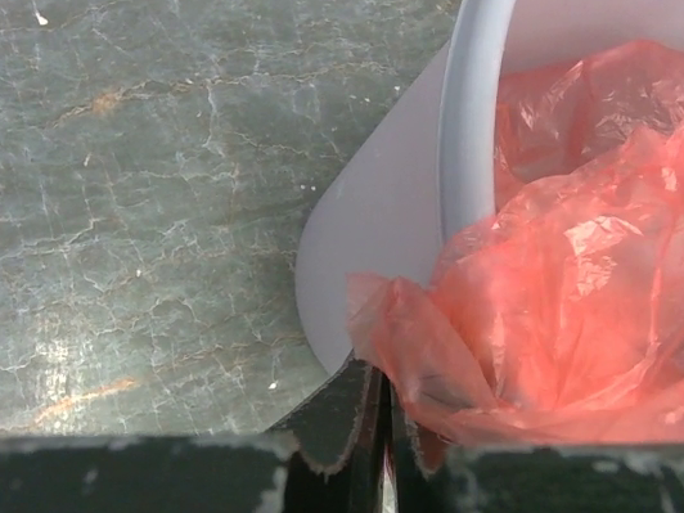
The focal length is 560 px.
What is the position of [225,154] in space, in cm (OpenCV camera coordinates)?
(-7.3, -6.5, 36.5)

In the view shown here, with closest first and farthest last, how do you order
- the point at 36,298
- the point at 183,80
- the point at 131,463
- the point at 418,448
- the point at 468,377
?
the point at 131,463 < the point at 418,448 < the point at 468,377 < the point at 36,298 < the point at 183,80

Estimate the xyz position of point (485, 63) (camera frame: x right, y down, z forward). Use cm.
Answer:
(2.9, -3.9, 11.0)

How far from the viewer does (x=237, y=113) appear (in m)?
0.369

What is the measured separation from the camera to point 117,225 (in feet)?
1.120

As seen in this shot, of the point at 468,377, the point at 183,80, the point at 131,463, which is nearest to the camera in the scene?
the point at 131,463

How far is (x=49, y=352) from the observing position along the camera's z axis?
32.4cm

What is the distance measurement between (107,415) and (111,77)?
200 mm

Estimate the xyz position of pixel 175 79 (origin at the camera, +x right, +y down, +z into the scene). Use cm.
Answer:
(-10.3, -11.1, 36.1)

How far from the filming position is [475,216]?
4.26 inches

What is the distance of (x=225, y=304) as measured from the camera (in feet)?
1.163

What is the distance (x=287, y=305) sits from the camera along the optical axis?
36.5cm

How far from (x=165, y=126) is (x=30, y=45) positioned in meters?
0.084

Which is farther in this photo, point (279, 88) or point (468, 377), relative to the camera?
point (279, 88)

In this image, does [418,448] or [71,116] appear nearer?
[418,448]

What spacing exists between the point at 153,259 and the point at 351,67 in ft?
0.617

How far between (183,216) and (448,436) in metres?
0.302

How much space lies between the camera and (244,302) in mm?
358

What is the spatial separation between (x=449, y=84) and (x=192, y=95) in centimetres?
28.2

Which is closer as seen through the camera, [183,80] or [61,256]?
[61,256]

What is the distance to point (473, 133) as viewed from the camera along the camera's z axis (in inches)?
4.29

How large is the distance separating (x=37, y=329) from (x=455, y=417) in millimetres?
304

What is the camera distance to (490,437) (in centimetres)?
7.6
